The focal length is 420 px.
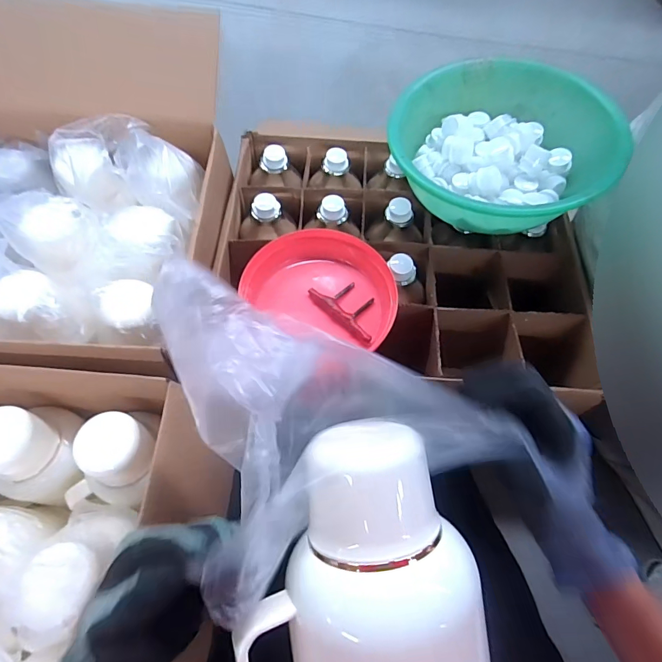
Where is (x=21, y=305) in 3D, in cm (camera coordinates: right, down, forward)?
(-41.5, -3.5, 55.9)

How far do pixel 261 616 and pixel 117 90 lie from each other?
1.315m

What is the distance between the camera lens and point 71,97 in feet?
3.507

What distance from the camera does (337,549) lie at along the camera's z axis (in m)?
0.259

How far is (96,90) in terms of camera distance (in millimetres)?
1098

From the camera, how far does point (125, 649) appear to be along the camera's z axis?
0.238 meters

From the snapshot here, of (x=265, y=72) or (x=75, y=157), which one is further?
(x=265, y=72)

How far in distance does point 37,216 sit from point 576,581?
0.754 metres

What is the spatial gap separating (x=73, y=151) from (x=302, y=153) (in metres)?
0.388

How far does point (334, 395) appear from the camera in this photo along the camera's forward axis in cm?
29.8

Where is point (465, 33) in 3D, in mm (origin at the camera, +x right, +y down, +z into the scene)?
(476, -1053, 1473)

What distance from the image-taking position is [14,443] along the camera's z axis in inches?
20.03

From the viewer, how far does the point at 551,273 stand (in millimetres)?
796

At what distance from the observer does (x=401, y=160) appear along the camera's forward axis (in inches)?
25.16

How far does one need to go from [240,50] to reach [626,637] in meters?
1.681

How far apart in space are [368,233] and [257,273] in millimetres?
263

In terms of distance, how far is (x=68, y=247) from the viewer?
611 millimetres

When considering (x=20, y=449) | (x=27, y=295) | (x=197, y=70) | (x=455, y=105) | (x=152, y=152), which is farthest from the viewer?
(x=197, y=70)

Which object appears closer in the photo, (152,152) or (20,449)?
(20,449)

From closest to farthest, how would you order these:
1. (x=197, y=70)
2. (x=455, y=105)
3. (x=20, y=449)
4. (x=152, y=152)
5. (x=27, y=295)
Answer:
(x=20, y=449) < (x=27, y=295) < (x=152, y=152) < (x=455, y=105) < (x=197, y=70)

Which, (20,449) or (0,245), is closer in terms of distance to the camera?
(20,449)

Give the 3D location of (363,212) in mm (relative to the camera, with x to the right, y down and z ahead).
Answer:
(59, -216, 758)

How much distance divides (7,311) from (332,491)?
0.541 m
